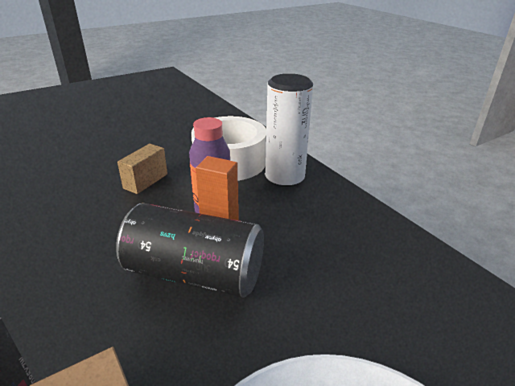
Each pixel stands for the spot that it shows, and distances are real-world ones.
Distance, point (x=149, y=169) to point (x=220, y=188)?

16 centimeters

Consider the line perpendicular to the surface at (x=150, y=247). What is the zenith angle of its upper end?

56°

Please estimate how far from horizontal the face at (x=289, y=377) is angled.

27°

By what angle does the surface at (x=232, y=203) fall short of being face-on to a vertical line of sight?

90°

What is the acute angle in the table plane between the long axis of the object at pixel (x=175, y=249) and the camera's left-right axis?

16°

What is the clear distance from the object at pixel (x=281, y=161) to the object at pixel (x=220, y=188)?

10 centimeters

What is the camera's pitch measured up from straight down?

56°

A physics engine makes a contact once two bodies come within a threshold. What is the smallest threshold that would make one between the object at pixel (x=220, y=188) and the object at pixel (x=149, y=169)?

12 centimeters

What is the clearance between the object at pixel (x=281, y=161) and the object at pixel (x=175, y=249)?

14 centimeters

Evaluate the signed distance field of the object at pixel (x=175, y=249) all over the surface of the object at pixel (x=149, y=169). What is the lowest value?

10 centimeters

